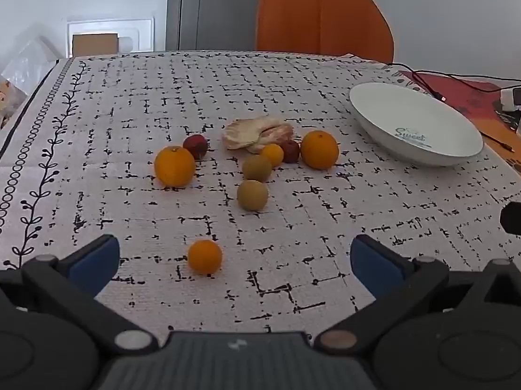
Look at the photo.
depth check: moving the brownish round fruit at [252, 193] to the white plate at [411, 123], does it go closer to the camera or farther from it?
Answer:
farther
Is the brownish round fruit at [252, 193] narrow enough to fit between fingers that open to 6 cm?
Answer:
yes
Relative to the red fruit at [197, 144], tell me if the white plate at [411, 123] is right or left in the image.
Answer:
right
